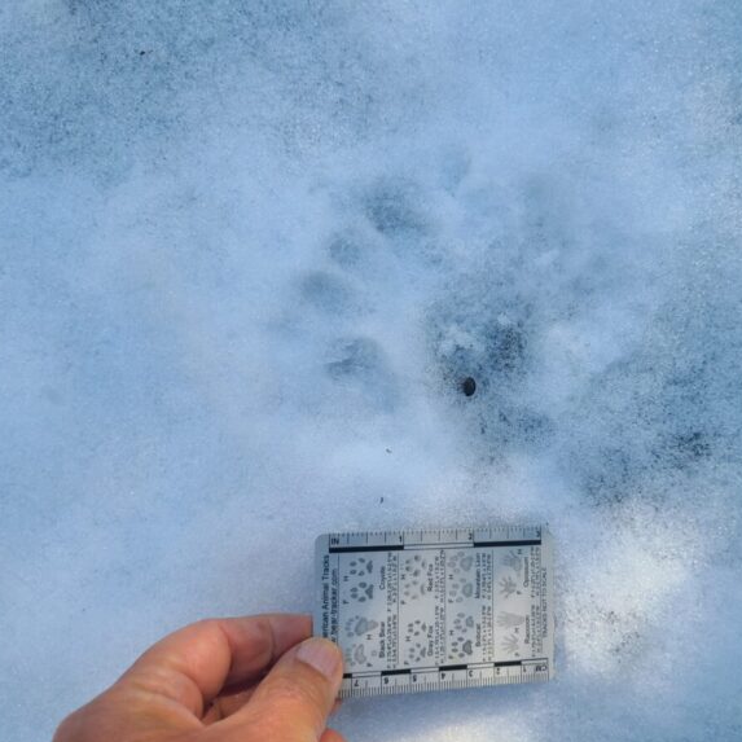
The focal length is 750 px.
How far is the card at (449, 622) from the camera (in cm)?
25.9
